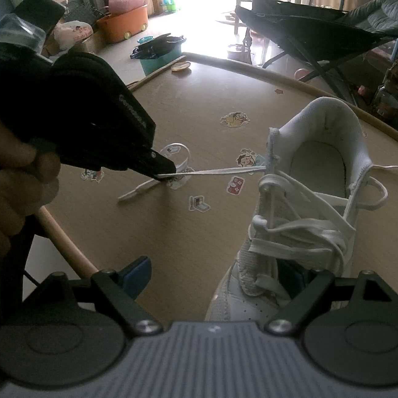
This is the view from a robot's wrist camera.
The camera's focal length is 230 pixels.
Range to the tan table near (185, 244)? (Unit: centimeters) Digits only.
18.9
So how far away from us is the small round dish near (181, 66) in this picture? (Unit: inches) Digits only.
14.0
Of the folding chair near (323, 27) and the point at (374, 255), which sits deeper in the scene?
folding chair near (323, 27)
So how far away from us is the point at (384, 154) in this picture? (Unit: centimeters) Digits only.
21.9
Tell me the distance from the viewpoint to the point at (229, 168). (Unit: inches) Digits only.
8.9
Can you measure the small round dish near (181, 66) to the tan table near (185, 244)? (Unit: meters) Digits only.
0.321
